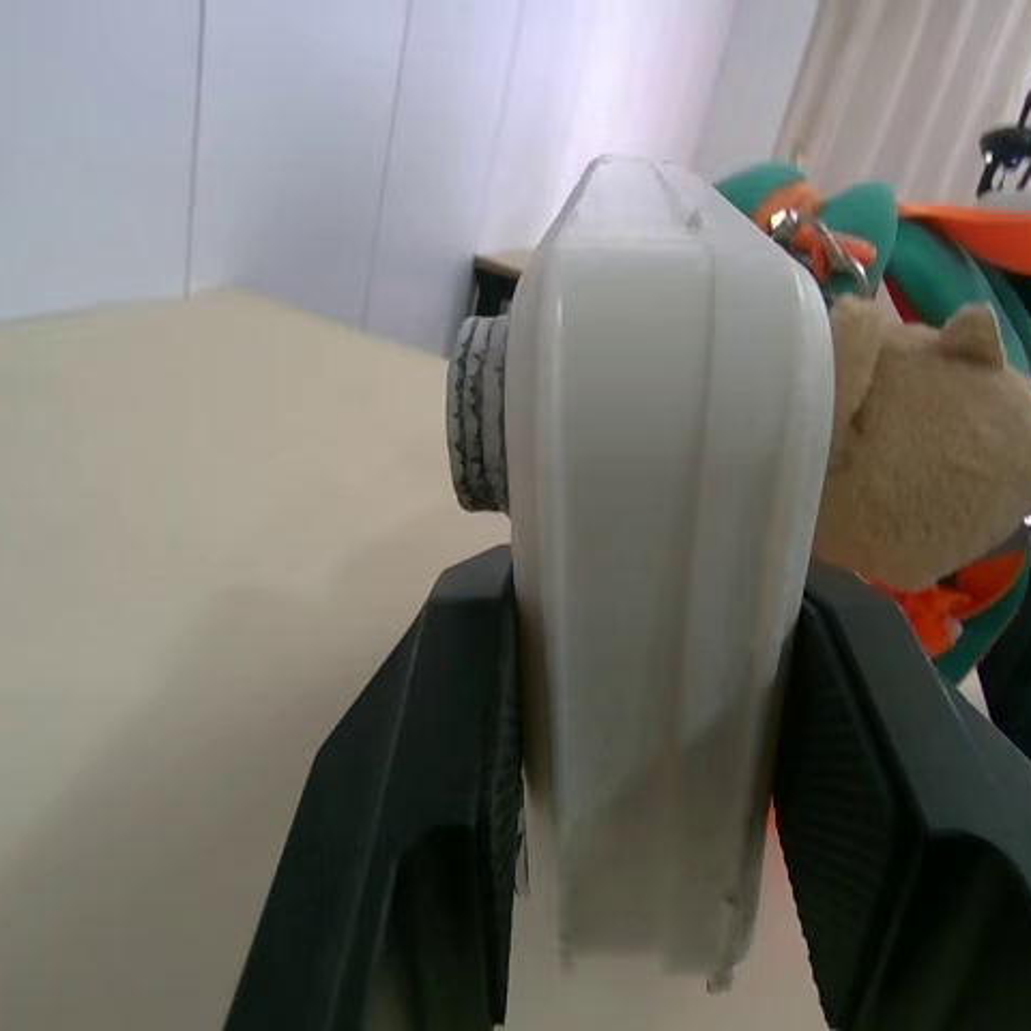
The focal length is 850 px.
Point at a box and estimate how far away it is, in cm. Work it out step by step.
Location: (664, 538)
Endpoints: (512, 559), (804, 578)
Size in pixels = sqrt((804 - 512)^2 + (578 - 559)^2) = 293 px
Physical size: about 2.4 cm
Distance from the camera = focal length * physical size / size in pixels = 850 * 2.4 / 293 = 7.0 cm
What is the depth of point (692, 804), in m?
0.08
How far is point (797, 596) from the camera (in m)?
0.07
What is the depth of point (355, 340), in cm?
80.3
